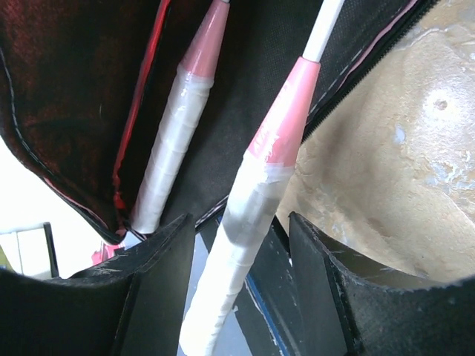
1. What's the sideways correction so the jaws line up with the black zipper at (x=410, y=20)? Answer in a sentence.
The side-to-side move that centers the gripper on the black zipper at (x=410, y=20) is 0.075 m to the right.
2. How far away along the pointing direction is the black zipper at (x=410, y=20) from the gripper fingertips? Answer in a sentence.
Only counting the approach direction, the black zipper at (x=410, y=20) is forward of the fingertip plane by 0.056 m.
